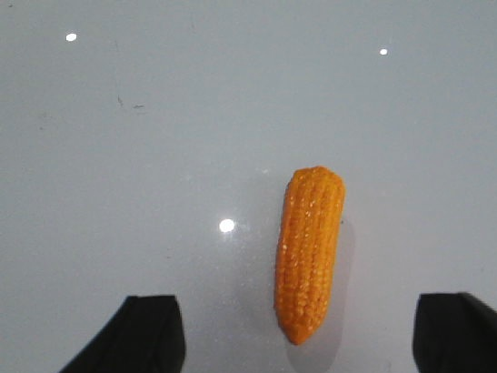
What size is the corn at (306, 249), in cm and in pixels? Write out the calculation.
Actual size ~ 13.1 cm
Edges: (293, 343), (319, 166)
Apparent size = sqrt((319 - 293)**2 + (343 - 166)**2) = 179 px
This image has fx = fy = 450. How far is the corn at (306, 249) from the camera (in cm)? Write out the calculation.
Distance from the camera = focal length * actual size / apparent size = 450 * 13.1 / 179 = 32.9 cm
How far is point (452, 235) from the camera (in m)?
0.355
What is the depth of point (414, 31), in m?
0.500
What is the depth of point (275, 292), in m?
0.301
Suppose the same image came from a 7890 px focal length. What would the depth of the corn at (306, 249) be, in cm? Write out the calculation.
Distance from the camera = focal length * actual size / apparent size = 7890 * 13.1 / 179 = 577.4 cm
